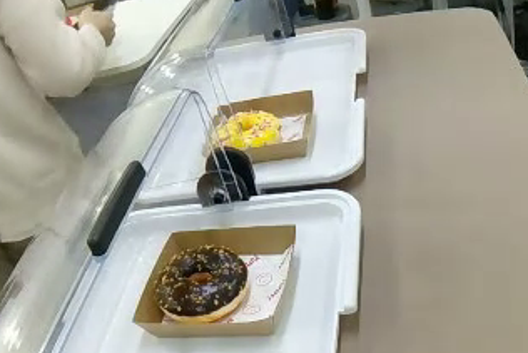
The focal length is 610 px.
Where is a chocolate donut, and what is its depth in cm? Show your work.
Position in the image: (201, 286)
Opposite edges: (156, 284), (248, 284)
Size in pixels = 248 - 156 = 92 px
True size ≈ 9.2 cm
Depth = focal length * true size / size in pixels = 610 * 9.2 / 92 = 61.0 cm
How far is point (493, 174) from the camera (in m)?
0.667
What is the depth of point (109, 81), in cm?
127.4
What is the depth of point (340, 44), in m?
0.994
